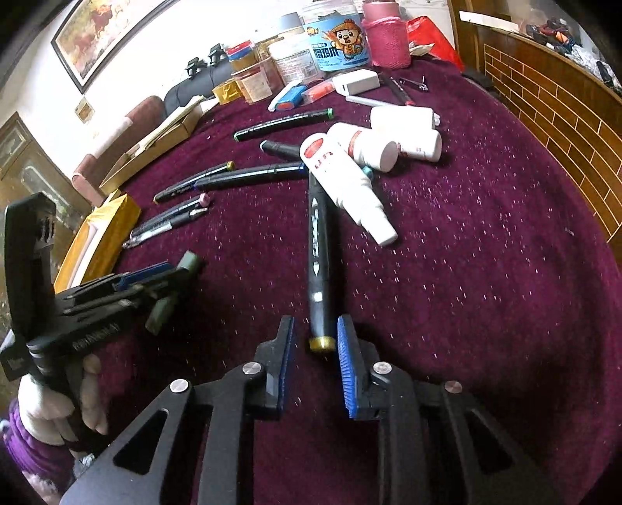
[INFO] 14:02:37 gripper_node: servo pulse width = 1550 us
### Depth estimate for the black marker near [319, 253], please. In millimetres, please.
144 millimeters or so.

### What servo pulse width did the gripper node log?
The logged servo pulse width was 1550 us.

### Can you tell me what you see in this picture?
A purple cloth-covered surface holds pens, markers, white bottles and a cluster of containers, with a black gripper in the foreground and another gripper-like device held by a gloved hand at the left.

### Next, the distance between the black marker near [319, 253] and the white bottle near [346, 183]. In millimetres, please.
Best guess: 52 millimeters.

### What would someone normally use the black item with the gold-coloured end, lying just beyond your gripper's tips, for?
Writing or drawing

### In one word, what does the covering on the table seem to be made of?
Fabric

